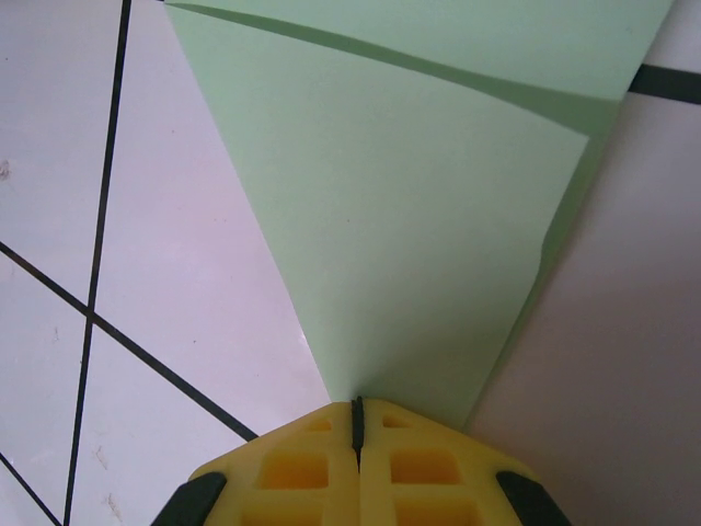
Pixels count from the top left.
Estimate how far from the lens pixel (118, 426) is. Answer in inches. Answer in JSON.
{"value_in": 5.7}

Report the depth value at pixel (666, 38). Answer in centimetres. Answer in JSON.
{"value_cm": 6.1}

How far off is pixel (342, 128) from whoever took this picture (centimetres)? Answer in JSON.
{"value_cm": 8.9}

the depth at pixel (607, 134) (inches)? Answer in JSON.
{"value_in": 2.6}

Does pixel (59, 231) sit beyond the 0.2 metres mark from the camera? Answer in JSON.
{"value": false}

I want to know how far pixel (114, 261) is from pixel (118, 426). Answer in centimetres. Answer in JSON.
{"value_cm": 5.7}

